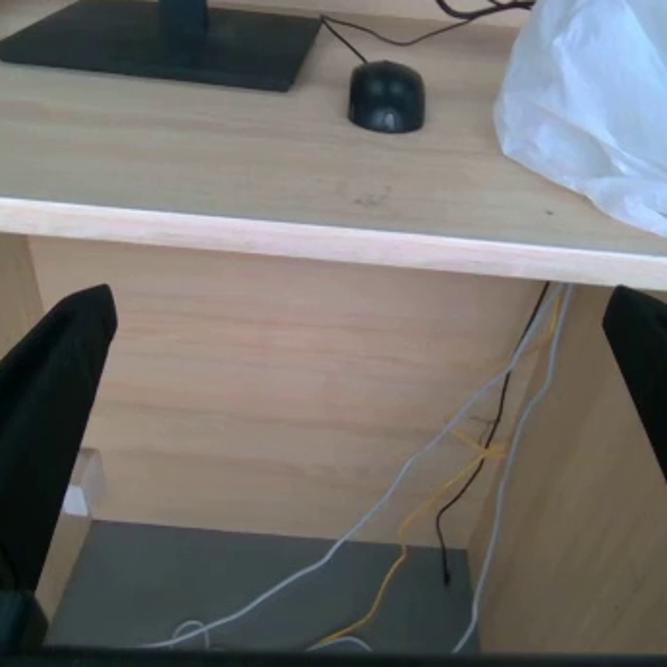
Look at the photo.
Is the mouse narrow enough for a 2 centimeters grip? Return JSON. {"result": false}
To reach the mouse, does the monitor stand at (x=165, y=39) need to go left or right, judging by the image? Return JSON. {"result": "right"}
